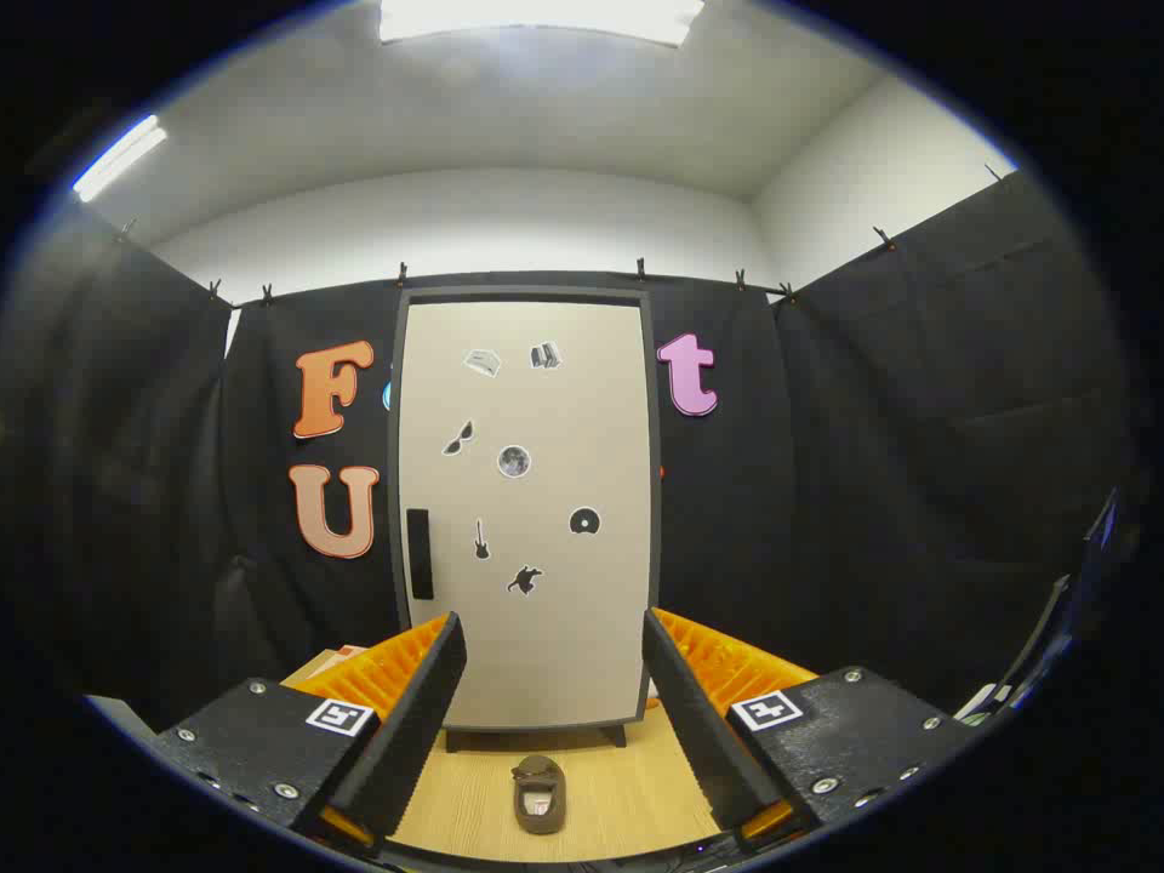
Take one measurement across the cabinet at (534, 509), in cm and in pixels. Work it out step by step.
Actual size ≈ 36.7 cm
Edges: (389, 509), (657, 509)
Apparent size = 657 - 389 = 268 px
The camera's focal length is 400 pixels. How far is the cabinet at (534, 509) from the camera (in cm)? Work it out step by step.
Distance from the camera = focal length * actual size / apparent size = 400 * 36.7 / 268 = 54.8 cm
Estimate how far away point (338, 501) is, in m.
0.983
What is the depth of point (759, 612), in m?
1.015
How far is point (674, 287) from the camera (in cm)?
115.9
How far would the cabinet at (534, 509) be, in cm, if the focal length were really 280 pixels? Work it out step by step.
Distance from the camera = focal length * actual size / apparent size = 280 * 36.7 / 268 = 38.3 cm
